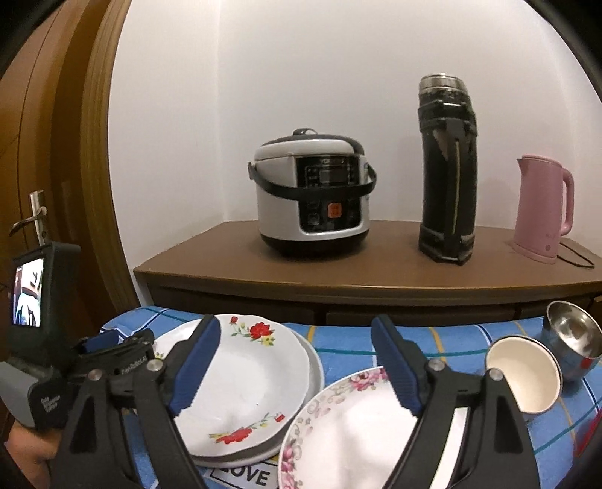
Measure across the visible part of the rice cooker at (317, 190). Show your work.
True span ~ 20.2 cm
Opposite edges: (256, 197), (375, 184)
Span in pixels = sqrt((375 - 256)**2 + (197 - 184)**2) = 120 px
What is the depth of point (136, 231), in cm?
39.2
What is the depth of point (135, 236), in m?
0.39
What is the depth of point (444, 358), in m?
0.20
